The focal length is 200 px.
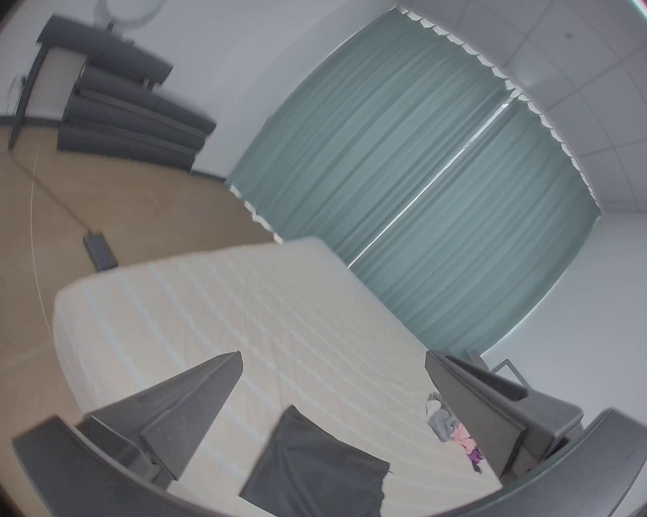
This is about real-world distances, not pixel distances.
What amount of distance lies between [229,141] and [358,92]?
1347mm

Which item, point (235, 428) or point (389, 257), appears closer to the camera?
point (235, 428)

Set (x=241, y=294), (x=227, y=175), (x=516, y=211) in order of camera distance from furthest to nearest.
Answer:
(x=227, y=175)
(x=516, y=211)
(x=241, y=294)

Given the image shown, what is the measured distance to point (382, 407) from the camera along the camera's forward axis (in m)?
0.546

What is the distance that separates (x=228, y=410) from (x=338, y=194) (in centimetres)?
176.3

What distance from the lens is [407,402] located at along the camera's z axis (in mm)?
657

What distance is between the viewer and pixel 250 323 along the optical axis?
1.572 feet

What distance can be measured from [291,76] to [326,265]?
188.7 centimetres

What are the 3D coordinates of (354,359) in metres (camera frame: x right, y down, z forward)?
(0.107, 0.364, 0.665)

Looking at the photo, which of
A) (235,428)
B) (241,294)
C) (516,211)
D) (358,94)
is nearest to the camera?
(235,428)

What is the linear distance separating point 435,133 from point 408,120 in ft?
0.877

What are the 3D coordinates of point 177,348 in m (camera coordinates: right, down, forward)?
(-0.266, 0.162, 0.299)

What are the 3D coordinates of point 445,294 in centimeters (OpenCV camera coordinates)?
(112.3, 33.1, 164.1)

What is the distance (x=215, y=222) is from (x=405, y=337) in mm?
1650

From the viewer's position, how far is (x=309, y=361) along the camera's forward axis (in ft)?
1.699

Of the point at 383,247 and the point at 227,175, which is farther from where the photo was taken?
the point at 227,175

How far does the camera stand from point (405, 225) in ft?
5.424

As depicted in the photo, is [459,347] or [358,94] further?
[459,347]

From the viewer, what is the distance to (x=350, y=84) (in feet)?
5.083

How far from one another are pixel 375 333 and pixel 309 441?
724 millimetres

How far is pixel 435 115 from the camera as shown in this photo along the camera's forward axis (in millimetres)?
1396

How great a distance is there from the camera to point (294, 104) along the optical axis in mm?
1736

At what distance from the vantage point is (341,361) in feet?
2.004
